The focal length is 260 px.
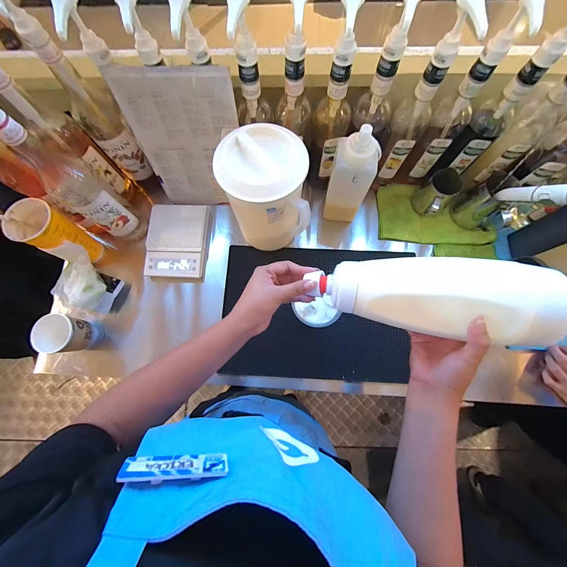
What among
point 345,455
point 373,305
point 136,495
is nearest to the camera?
point 136,495

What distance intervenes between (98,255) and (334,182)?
1.872 feet

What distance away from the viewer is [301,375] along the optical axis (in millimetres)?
575

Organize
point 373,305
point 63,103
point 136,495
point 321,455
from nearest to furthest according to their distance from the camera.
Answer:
point 136,495, point 321,455, point 373,305, point 63,103

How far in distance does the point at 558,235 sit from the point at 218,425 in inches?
26.86

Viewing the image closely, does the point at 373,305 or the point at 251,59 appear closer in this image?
the point at 373,305

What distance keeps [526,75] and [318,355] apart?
0.599m

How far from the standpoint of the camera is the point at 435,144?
522mm

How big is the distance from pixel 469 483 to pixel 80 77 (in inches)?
73.13

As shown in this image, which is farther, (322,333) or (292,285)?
(322,333)

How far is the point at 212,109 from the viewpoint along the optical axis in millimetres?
460

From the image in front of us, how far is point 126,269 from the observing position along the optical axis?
66.8cm

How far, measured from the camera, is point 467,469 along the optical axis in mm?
1184

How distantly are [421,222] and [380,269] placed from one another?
1.330 feet

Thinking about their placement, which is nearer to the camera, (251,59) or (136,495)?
(136,495)

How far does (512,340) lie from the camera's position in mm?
290

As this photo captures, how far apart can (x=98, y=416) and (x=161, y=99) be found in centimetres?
49.1

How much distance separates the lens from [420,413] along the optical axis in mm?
336

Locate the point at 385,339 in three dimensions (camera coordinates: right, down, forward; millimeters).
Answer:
(217, 120, 557)

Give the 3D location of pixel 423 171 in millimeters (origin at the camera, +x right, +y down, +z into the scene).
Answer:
(320, -256, 593)

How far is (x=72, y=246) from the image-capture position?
21.17 inches

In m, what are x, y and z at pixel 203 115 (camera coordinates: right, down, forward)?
(-0.144, -0.304, 0.469)

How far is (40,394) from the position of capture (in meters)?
1.235
